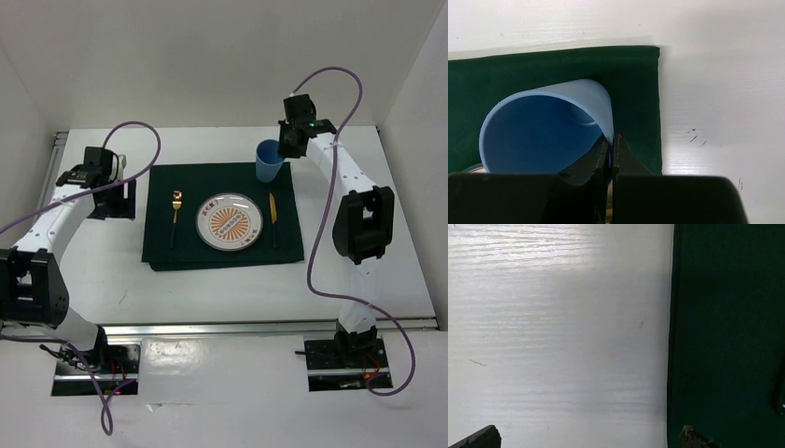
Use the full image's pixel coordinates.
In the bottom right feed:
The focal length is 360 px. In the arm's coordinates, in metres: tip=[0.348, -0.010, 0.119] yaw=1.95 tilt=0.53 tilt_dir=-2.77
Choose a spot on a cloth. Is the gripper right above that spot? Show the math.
Cloth: at (749, 315)
Spot straight below the gripper: (593, 360)
Gap right in the picture ≈ 0.099 m
Gap up in the picture ≈ 0.033 m
Picture right, in the arm's axes = (cos(yaw), sin(yaw)) = (cos(1.95), sin(1.95)) = (-0.370, 0.929)
Picture up, in the arm's axes = (-sin(yaw), cos(yaw)) = (-0.929, -0.370)
Move = gap right × picture right + gap up × picture up = 0.099 × (-0.370, 0.929) + 0.033 × (-0.929, -0.370) = (-0.067, 0.080) m
Goal = tip + move = (0.348, -0.010) + (-0.067, 0.080) = (0.281, 0.070) m
Distance to move = √((-0.067)² + 0.080²) = 0.104 m
Lined up (within 0.02 m)? 0.104 ≥ 0.02, so no
